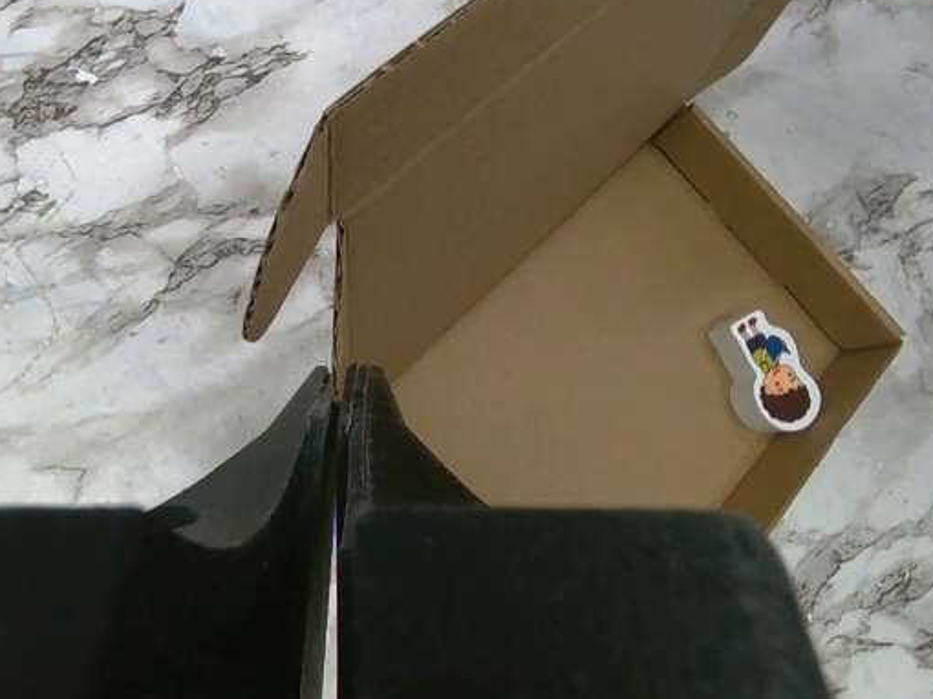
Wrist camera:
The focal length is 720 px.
With an aperture of 60 mm, is the gripper too narrow for the small cartoon-figure sticker? (yes/no) no
To get to the box seen at [493, 324] in this view, which way must the small cartoon-figure sticker slide, left or right? left
